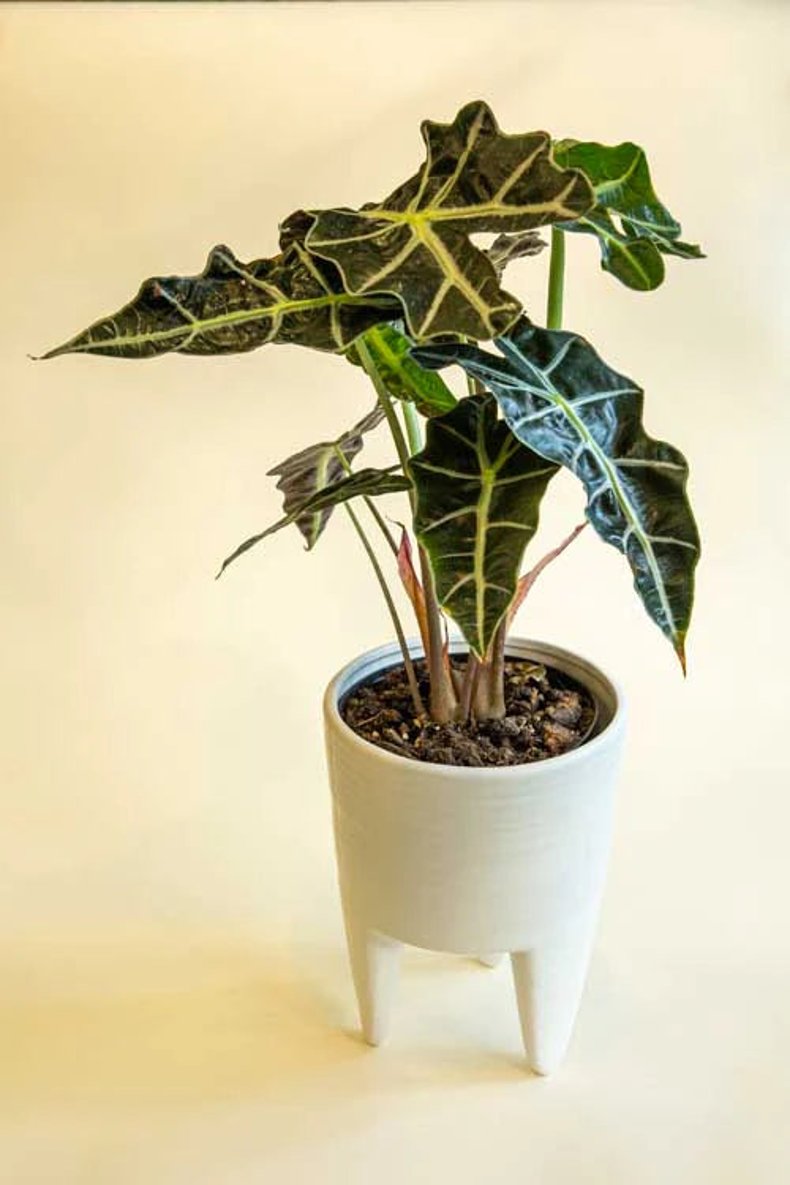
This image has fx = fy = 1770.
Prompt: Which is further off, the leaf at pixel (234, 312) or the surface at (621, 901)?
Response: surface at (621, 901)

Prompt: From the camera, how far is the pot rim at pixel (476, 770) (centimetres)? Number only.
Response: 85.5

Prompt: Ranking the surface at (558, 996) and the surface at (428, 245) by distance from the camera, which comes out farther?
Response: surface at (558, 996)

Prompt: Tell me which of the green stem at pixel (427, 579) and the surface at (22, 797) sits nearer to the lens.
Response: green stem at pixel (427, 579)

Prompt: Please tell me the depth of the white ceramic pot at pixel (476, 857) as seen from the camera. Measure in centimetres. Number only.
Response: 87.6

